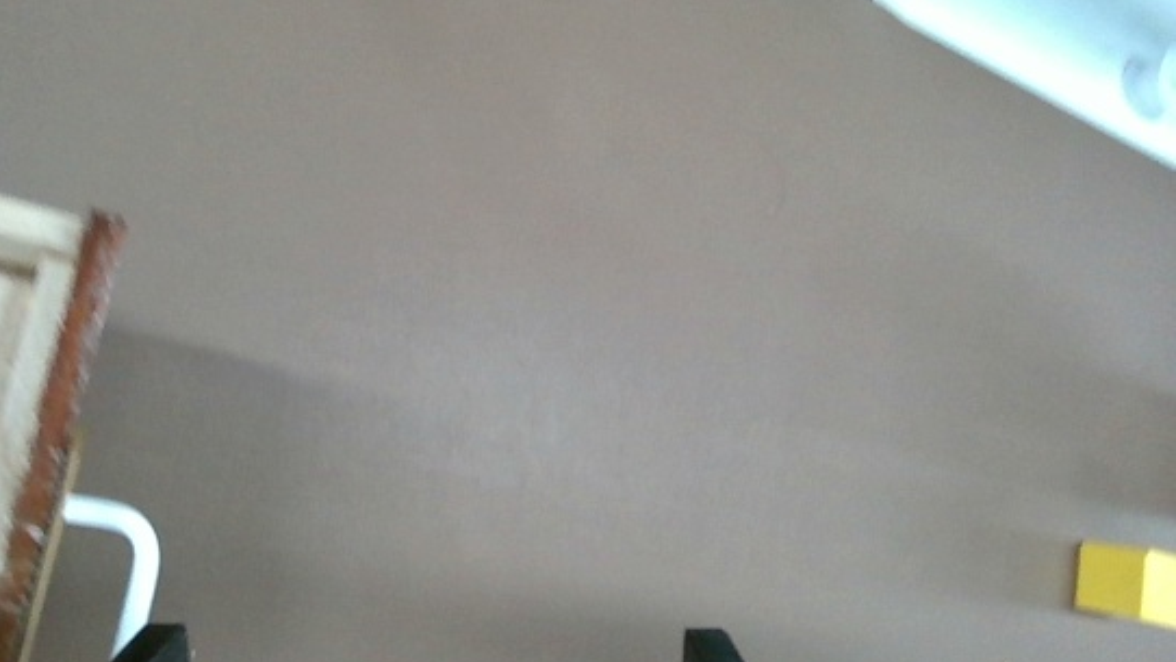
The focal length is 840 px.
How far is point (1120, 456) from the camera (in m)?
0.681
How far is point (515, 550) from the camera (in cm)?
46.7
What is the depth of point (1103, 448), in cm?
67.3
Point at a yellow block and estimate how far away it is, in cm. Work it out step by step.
Position in the image: (1122, 584)
Opposite edges: (1122, 618), (1131, 545)
Span in the image = sqrt((1131 - 1122)^2 + (618 - 545)^2) = 74 px
Actual span: about 5.5 cm
Depth = focal length * actual span / span in the image = 840 * 5.5 / 74 = 62.4 cm
